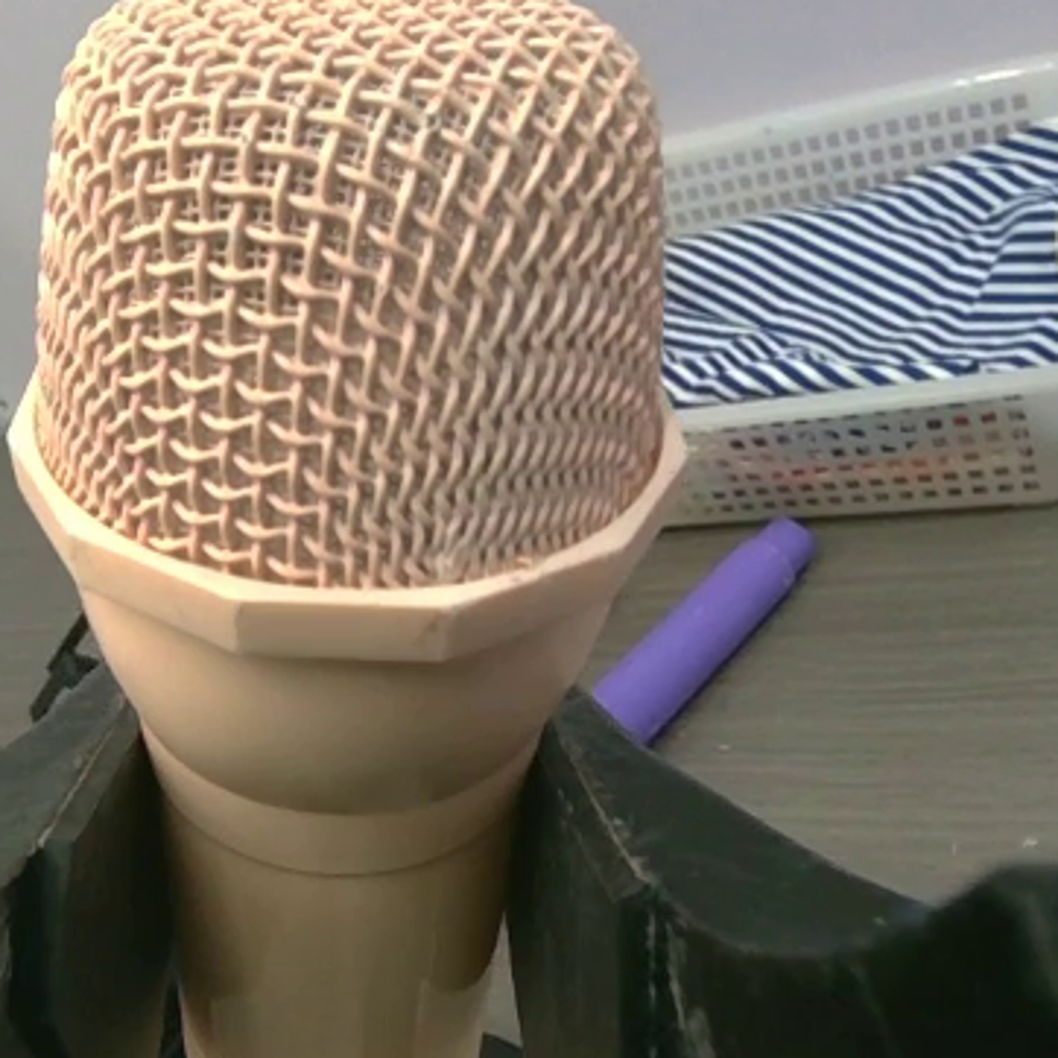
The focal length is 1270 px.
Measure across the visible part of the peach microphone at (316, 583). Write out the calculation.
Actual size ≈ 3.8 cm
Edges: (77, 583), (621, 583)
Apparent size = 621 - 77 = 544 px
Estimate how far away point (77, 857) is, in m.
0.10
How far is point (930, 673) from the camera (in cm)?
53.1
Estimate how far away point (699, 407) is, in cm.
57.7
